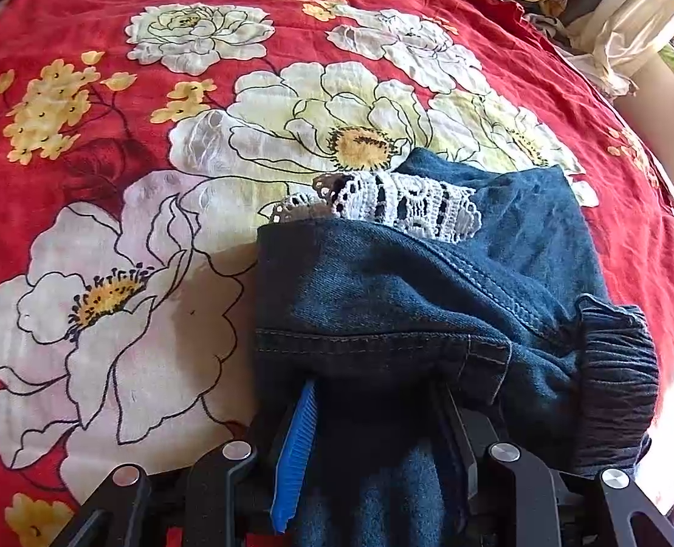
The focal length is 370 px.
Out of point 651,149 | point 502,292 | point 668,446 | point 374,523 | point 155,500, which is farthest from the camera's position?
point 651,149

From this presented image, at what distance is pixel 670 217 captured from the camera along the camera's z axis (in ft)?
1.025

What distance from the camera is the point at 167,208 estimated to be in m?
0.149

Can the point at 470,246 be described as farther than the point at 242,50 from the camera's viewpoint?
No

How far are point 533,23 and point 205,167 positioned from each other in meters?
1.732

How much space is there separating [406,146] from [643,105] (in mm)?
1806

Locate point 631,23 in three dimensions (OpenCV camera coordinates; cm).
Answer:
(118.4, -108.3, 92.0)

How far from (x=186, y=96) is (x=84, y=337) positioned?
142 millimetres

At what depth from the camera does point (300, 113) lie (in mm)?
198

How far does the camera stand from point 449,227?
5.49 inches

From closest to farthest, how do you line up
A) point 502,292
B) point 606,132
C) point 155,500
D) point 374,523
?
1. point 155,500
2. point 374,523
3. point 502,292
4. point 606,132

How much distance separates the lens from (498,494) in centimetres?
6.4

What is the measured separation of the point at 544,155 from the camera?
0.266m

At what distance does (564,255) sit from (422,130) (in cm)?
11.7

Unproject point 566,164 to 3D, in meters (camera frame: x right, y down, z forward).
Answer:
(0.195, -0.097, 0.269)

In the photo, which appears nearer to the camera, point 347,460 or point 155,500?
point 155,500

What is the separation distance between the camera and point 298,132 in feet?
0.618

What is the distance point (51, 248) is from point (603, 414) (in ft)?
0.737

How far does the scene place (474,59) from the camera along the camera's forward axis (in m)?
0.322

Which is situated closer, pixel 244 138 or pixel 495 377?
pixel 495 377

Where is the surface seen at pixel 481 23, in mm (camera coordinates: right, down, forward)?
(182, -335, 389)

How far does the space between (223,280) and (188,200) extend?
4.4 cm

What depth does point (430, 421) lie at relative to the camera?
4.01 inches
